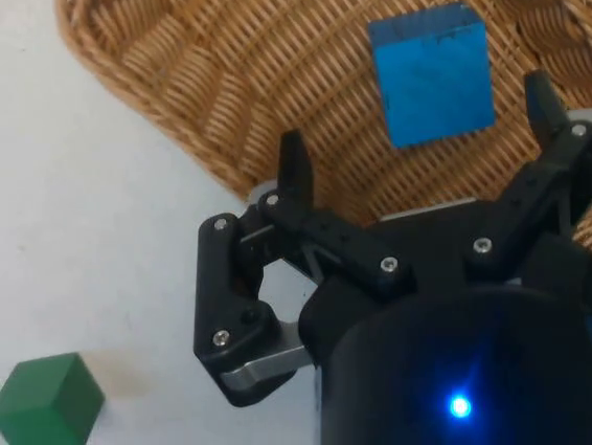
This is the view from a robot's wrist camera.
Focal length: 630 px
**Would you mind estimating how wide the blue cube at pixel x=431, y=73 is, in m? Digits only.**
0.049

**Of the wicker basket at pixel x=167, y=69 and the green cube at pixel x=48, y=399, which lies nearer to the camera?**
wicker basket

